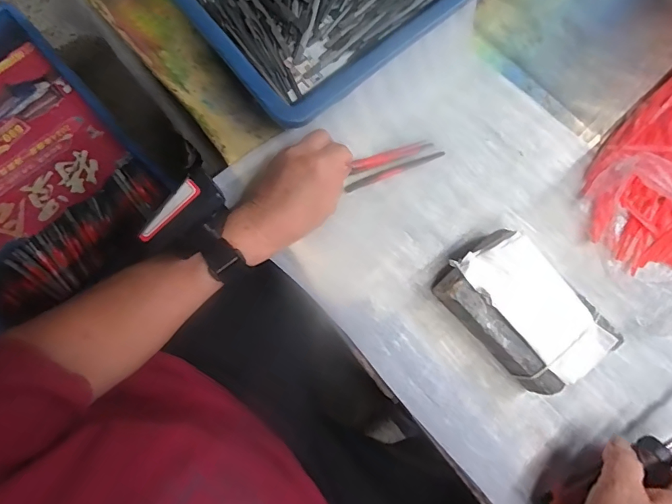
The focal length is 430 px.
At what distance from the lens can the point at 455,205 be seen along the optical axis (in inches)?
16.70

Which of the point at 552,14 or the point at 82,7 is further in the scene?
the point at 552,14

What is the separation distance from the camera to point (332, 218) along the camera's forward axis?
0.408 m

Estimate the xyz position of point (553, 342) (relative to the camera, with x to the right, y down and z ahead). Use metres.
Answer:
(0.170, 0.070, 0.375)

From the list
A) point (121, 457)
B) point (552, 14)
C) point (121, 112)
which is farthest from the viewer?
point (121, 112)

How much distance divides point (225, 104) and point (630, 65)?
1.395 feet

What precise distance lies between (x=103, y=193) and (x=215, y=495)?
0.459 metres

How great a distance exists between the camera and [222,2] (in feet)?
1.343

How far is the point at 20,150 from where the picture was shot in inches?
23.19

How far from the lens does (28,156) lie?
0.587 m

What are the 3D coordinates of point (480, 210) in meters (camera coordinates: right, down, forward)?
(0.133, -0.042, 0.426)

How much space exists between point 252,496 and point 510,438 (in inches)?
9.13

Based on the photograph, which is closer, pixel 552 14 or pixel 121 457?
pixel 121 457

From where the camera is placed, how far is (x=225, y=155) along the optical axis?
0.390m

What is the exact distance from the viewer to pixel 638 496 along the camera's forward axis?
342 millimetres

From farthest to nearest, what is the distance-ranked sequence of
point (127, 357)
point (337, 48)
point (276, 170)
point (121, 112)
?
point (121, 112) > point (337, 48) > point (276, 170) > point (127, 357)

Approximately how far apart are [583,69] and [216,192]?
16.31 inches

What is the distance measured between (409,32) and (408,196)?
0.479 ft

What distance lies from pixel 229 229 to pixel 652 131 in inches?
16.75

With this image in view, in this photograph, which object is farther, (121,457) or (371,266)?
(371,266)

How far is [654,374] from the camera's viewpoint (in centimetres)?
42.8

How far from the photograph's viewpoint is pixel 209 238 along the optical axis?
12.12 inches

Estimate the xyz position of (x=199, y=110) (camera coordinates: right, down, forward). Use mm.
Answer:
(-135, -139, 400)
